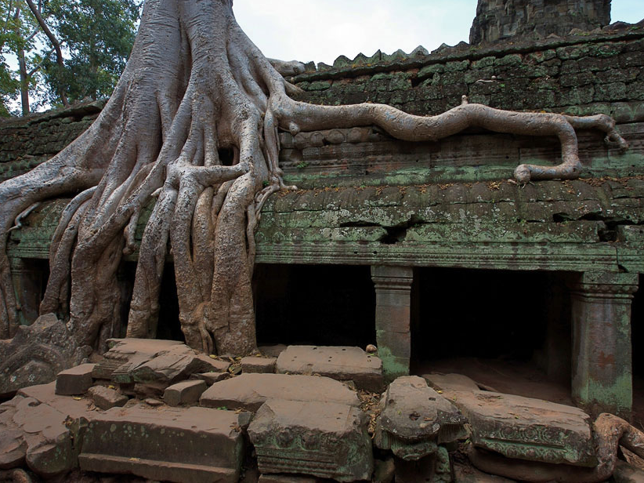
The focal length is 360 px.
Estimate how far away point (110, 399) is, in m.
3.027
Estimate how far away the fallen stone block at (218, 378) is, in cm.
317.4
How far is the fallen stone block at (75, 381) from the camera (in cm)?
323.6
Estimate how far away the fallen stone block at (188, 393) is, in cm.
288.1
